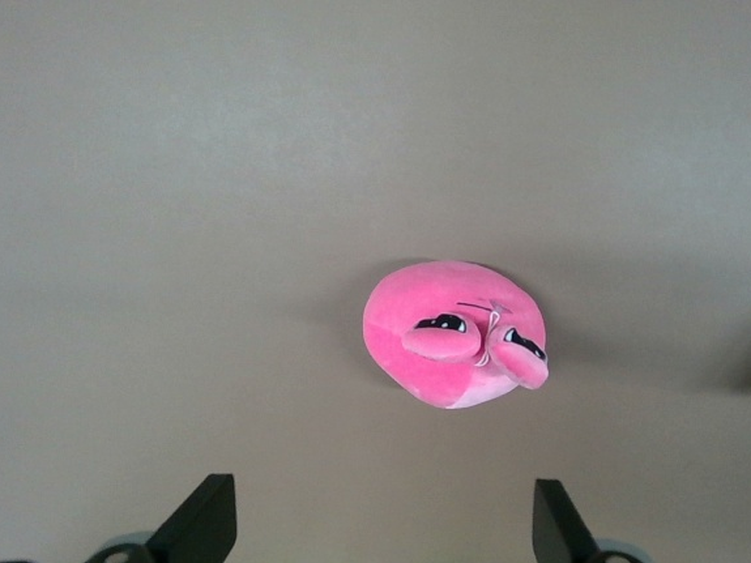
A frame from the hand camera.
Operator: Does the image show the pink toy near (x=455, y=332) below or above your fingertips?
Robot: Above
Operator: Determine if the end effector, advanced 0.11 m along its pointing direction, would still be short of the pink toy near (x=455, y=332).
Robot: Yes
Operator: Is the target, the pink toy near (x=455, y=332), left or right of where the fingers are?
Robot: right
